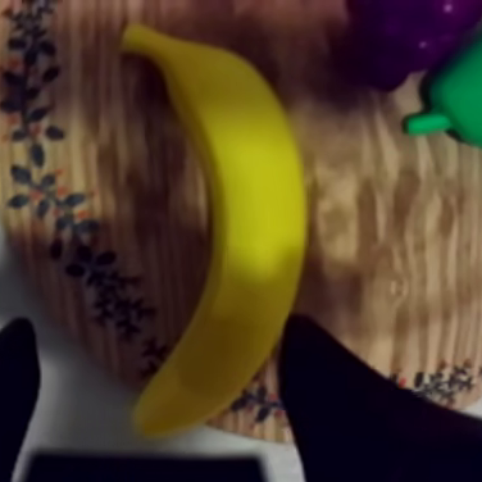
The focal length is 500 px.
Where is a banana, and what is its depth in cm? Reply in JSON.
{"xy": [230, 109], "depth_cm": 15.1}
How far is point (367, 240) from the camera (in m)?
0.191
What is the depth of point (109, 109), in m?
0.177
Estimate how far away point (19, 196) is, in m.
0.174
